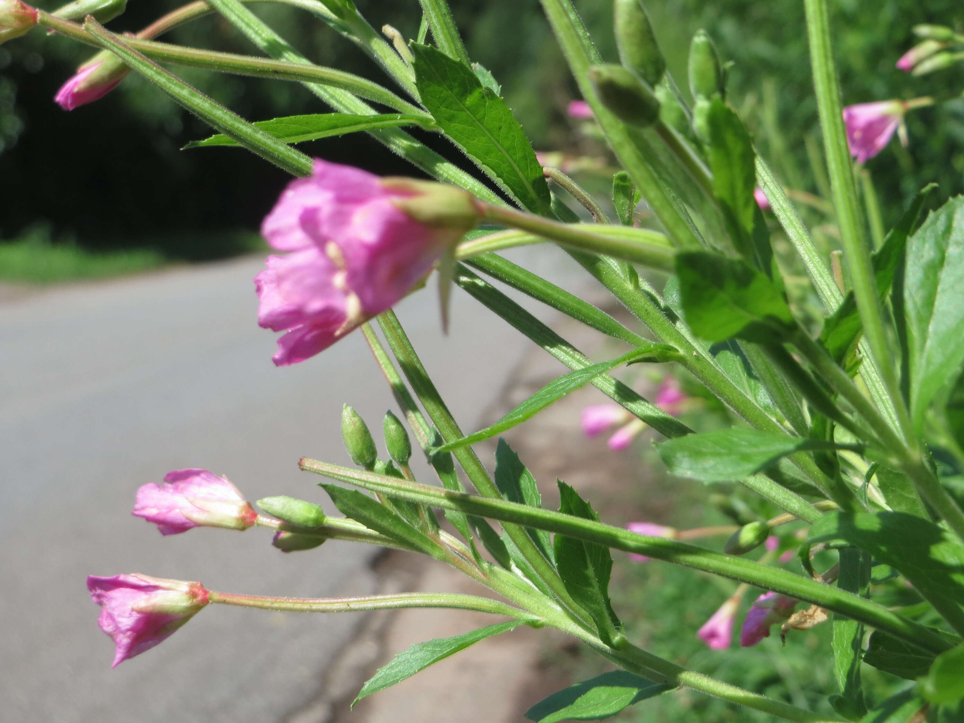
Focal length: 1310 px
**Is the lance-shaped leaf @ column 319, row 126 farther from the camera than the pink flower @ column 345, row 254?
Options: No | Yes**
Yes

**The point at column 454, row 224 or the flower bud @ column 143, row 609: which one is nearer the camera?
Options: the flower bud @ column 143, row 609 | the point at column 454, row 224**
the point at column 454, row 224

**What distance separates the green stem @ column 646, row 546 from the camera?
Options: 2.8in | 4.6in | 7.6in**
4.6in

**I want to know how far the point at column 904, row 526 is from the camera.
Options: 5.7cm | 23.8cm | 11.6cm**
11.6cm

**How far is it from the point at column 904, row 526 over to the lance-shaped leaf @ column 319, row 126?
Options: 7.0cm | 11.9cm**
7.0cm

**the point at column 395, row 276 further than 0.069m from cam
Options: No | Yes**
Yes

